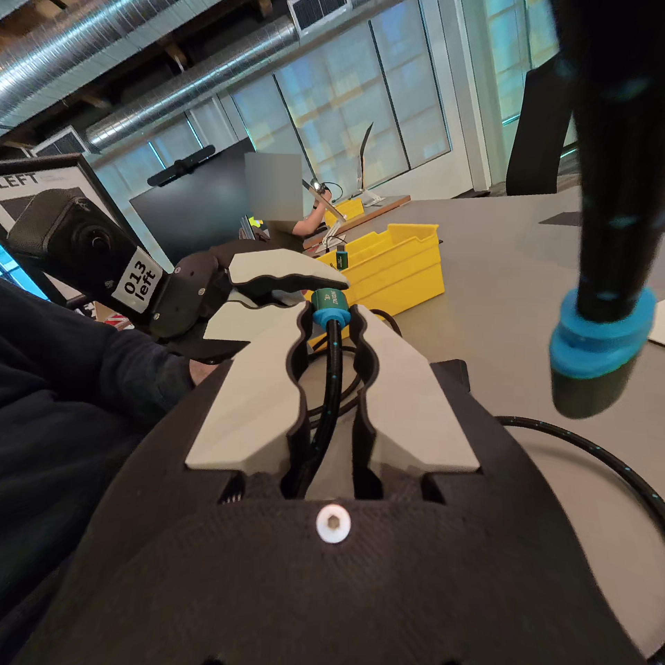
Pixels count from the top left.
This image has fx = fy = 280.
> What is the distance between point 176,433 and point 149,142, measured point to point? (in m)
Approx. 5.817 meters
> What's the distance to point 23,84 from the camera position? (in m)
Approx. 2.410 meters
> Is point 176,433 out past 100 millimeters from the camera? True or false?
False
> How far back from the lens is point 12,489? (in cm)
Approx. 20.9 centimeters
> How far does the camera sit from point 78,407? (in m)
Approx. 0.297 meters
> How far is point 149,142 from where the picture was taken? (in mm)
Approx. 4269 millimeters
